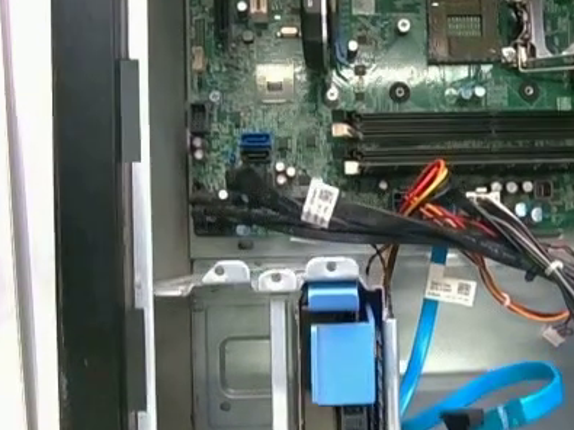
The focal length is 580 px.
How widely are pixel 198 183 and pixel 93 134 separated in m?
0.15

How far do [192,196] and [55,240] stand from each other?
141mm

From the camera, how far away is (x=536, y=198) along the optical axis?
1.048 feet

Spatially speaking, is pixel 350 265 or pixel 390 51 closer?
pixel 350 265

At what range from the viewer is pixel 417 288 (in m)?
0.34

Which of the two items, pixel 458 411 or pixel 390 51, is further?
pixel 390 51

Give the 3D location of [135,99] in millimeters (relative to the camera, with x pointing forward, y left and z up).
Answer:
(182, 46, 35)

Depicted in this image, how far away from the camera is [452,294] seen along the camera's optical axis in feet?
0.93

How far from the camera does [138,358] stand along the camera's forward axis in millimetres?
179

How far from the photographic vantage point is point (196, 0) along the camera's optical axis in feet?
1.12

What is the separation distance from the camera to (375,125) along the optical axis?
1.054ft

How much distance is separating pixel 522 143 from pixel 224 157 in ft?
0.56

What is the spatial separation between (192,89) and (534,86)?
0.20 meters

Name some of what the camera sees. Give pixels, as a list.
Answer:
- loose blue cable (503, 400)

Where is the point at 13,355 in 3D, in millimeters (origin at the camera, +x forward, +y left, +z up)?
(355, 163, -84)

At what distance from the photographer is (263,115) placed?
0.33 m

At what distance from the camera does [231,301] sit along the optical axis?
34.4cm

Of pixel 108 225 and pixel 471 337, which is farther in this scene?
pixel 471 337
